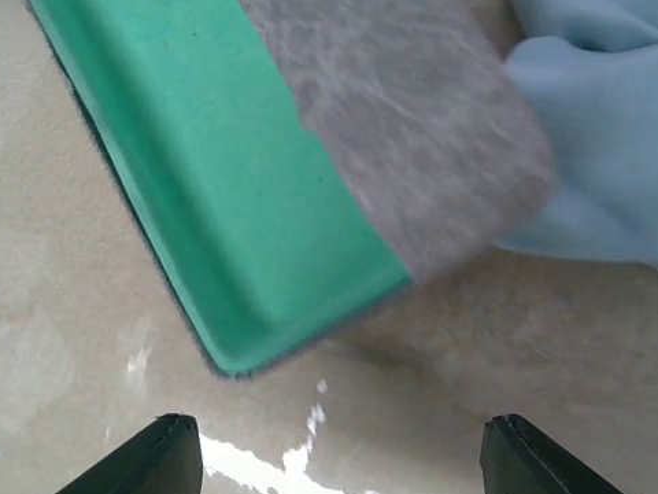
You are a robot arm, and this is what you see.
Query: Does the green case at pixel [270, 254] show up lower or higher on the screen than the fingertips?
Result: higher
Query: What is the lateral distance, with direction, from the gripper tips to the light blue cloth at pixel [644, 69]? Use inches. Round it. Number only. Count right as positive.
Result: 2
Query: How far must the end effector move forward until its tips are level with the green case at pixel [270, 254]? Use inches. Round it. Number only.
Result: 2
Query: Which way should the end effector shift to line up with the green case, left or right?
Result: left
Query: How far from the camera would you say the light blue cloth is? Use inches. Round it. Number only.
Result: 4
